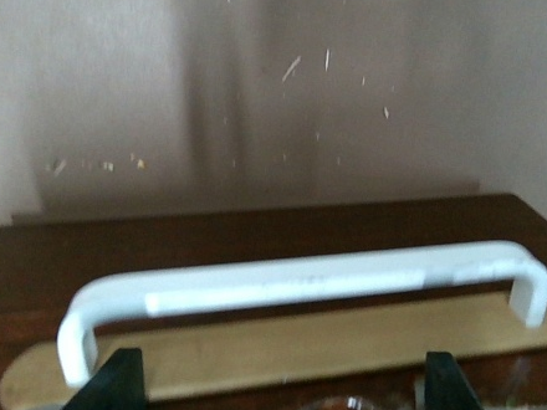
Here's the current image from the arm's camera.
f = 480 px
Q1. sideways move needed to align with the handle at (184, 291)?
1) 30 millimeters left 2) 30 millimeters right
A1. 1

